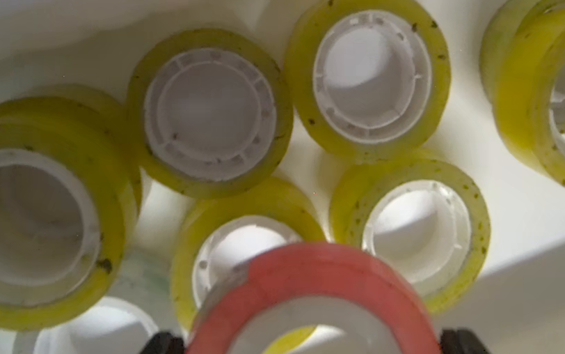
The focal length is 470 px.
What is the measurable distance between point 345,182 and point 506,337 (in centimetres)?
8.7

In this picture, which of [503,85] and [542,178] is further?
[542,178]

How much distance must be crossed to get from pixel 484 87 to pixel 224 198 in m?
0.089

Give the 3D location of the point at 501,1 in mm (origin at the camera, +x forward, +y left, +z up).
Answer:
(143, -73, 54)

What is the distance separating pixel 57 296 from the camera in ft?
0.401

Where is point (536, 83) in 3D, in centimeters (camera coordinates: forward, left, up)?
(12.0, -6.9, 2.4)

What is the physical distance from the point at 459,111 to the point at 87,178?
0.113m

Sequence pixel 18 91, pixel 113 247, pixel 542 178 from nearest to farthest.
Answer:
pixel 113 247, pixel 18 91, pixel 542 178

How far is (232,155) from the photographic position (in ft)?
0.450

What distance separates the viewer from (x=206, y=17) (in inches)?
5.47

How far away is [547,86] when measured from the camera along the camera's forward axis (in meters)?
0.120

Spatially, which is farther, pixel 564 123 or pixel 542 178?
pixel 542 178

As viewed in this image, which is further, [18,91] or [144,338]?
[144,338]

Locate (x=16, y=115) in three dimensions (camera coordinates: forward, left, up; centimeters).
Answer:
(11.7, 6.4, 1.5)

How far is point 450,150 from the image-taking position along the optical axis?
156mm

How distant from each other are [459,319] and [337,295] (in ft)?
0.340

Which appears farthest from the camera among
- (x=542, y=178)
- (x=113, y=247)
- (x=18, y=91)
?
(x=542, y=178)

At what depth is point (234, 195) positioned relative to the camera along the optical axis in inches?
5.48

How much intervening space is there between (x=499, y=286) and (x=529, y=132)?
69 mm

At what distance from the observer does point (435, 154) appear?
156 mm

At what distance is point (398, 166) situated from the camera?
0.460 ft

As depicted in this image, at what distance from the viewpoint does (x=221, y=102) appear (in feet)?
0.451

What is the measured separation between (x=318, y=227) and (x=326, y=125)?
0.097 ft
